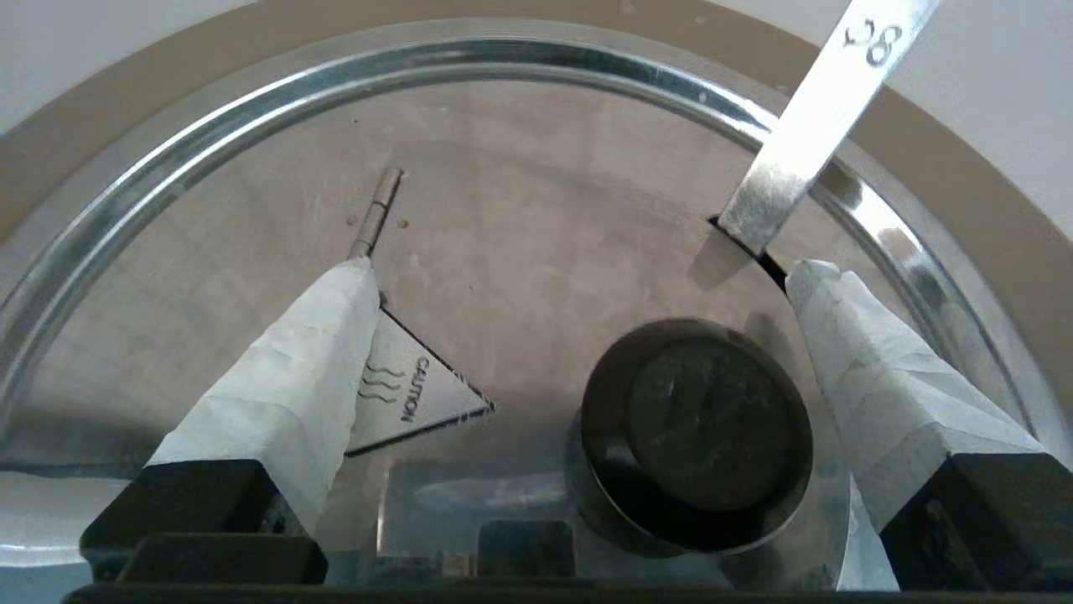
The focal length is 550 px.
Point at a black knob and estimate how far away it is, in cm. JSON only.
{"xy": [695, 435], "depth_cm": 9.9}
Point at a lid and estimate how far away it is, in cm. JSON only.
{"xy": [520, 242], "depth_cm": 14.4}
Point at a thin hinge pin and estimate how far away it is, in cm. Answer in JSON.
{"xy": [375, 213], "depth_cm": 14.6}
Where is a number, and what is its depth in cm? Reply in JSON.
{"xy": [882, 47], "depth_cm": 11.5}
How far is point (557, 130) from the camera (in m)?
0.161
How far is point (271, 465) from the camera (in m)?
0.067
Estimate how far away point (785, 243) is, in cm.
15.1
